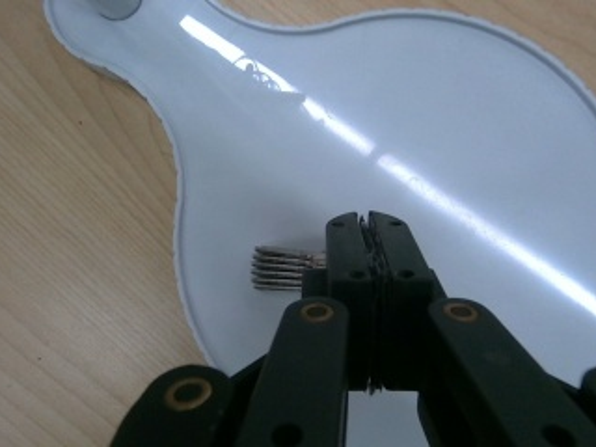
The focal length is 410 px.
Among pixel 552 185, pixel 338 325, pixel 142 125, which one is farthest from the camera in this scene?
pixel 142 125

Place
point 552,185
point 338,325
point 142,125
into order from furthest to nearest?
point 142,125, point 552,185, point 338,325

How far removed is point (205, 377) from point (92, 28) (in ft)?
0.515

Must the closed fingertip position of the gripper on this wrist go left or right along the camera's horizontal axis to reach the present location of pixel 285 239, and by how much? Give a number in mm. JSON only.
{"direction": "left", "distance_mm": 22}

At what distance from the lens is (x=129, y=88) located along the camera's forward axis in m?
0.175

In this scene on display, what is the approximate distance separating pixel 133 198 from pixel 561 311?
0.567 feet

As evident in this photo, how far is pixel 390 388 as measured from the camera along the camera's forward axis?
8.1cm

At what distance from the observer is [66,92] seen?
17.8cm

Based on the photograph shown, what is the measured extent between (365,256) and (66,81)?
0.159m

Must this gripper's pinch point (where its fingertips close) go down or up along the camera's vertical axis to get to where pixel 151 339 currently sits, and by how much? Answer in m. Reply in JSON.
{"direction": "down", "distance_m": 0.042}

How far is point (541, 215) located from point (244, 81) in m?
0.121

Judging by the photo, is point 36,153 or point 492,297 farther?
point 36,153

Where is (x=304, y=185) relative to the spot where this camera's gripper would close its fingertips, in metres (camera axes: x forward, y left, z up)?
(0.042, 0.015, 0.021)

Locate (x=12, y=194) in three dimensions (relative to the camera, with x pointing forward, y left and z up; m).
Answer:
(0.183, 0.122, 0.012)

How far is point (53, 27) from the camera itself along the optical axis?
0.164 metres

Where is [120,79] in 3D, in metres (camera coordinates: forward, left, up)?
(0.166, 0.070, 0.057)

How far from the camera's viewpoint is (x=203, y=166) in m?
0.157

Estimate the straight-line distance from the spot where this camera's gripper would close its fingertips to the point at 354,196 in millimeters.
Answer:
43

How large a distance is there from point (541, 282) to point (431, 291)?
8.7 centimetres

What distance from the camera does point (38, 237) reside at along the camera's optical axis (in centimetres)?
18.1

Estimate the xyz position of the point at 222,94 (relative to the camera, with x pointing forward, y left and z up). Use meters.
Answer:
(0.157, 0.028, 0.049)

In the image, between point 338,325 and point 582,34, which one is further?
point 582,34

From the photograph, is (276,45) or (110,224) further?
(110,224)

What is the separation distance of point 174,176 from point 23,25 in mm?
93

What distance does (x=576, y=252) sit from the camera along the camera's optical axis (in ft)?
0.453

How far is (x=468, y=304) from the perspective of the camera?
73 millimetres

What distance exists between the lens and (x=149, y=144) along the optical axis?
173 mm
